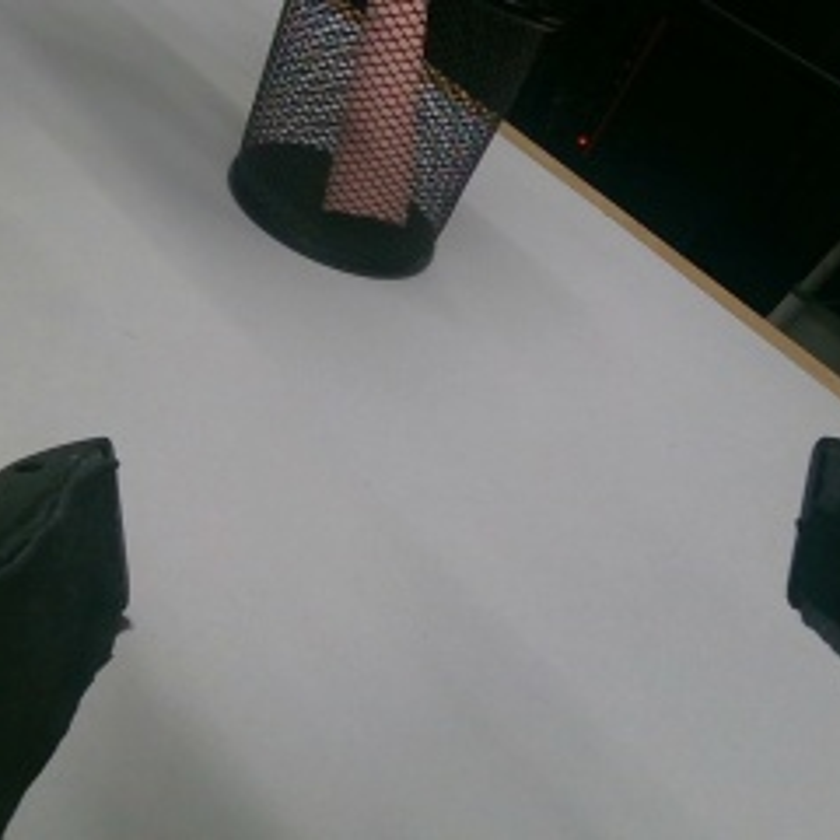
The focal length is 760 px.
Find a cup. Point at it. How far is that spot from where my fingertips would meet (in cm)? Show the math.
Where the fingertips would meet: pixel (454, 464), depth ≈ 11.2 cm
Cup: pixel (355, 148), depth ≈ 24.3 cm
Forward = object depth − fingertip depth = 24.3 − 11.2 = 13.1 cm
Right of the fingertips ≈ -2.1 cm
Down from the fingertips ≈ -9.3 cm
Distance = √(forward² + right² + down²) = √(13.1² + (-2.1)² + (-9.3)²) = 16.2 cm
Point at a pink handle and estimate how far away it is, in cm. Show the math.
Location: (376, 106)
Edge pixels: (343, 99), (415, 113)
Apparent span = √((415 − 343)² + (113 − 99)²) = 73 px
Physical span ≈ 2.3 cm
Distance from the camera = focal length × physical span ÷ apparent span = 760 × 2.3 ÷ 73 = 23.9 cm
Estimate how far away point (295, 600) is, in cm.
16.1
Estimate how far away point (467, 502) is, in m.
0.21
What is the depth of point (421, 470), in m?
0.21
